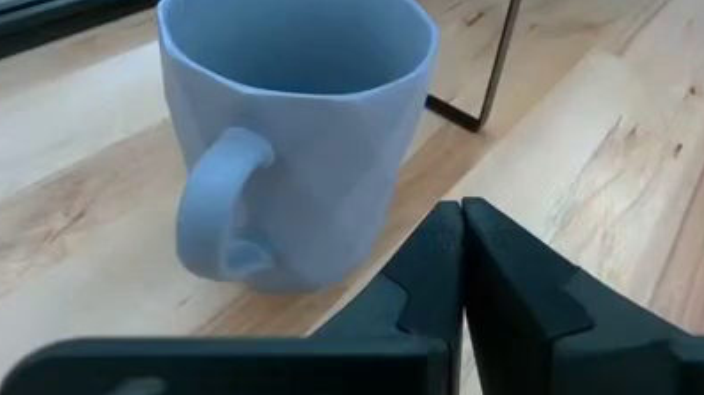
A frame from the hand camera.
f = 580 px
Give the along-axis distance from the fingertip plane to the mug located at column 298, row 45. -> Around 124 millimetres
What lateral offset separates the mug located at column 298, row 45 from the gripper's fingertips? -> Left by 52 millimetres
